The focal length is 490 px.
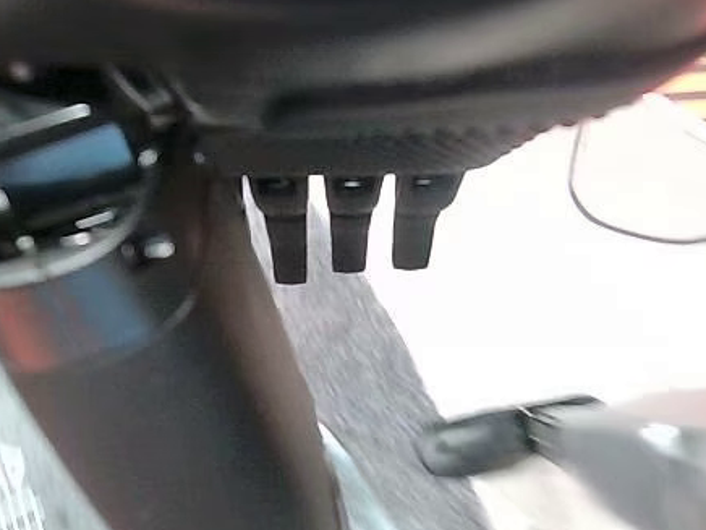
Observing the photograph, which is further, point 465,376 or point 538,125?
point 465,376

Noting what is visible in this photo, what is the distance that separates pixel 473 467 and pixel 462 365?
0.142m

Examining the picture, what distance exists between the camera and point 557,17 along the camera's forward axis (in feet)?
0.161

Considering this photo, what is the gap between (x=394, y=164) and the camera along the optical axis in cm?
6.9

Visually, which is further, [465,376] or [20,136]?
[465,376]

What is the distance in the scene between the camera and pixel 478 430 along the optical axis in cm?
56.4

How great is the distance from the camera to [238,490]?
0.221 ft

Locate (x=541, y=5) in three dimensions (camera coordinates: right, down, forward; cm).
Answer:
(1.7, -2.3, 4.8)

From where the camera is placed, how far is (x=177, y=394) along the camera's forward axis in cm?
5.7

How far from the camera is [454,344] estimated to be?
26.19 inches

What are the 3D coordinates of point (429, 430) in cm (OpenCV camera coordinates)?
(9.2, 20.0, 58.9)

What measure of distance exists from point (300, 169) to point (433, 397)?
0.611 meters

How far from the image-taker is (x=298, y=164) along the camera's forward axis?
0.067 meters

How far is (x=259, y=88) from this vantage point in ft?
0.169

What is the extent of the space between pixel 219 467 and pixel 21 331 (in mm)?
31

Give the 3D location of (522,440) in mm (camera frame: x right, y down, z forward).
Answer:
(182, 191, 538)

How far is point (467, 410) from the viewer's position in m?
0.625

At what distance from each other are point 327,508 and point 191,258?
2.13 inches

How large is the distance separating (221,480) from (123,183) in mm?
41
